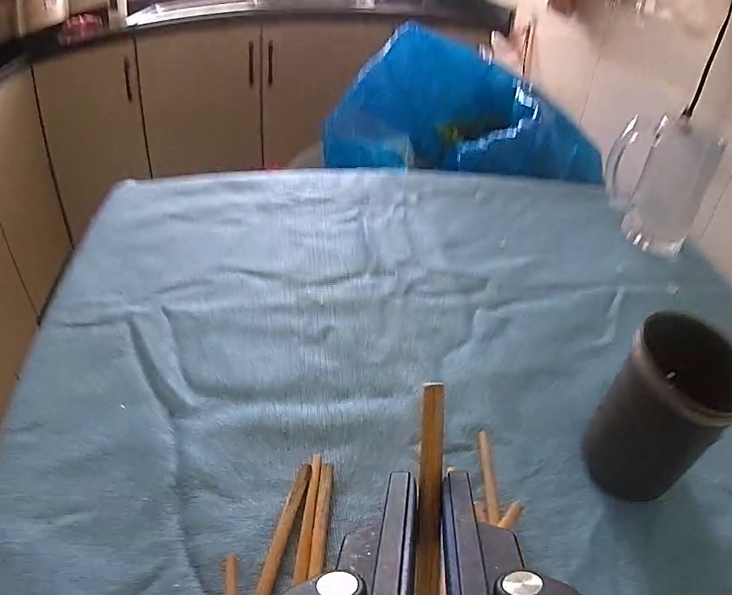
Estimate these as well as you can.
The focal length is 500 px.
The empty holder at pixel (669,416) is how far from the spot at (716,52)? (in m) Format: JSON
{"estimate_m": 0.668}
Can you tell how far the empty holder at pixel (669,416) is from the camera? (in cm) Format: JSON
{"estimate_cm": 21.5}
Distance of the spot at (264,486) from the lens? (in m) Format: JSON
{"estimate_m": 0.266}
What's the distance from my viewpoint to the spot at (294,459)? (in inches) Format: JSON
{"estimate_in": 11.1}
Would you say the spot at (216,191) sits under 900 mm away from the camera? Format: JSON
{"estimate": true}
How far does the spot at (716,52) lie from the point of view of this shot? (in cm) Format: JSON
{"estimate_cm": 54.8}
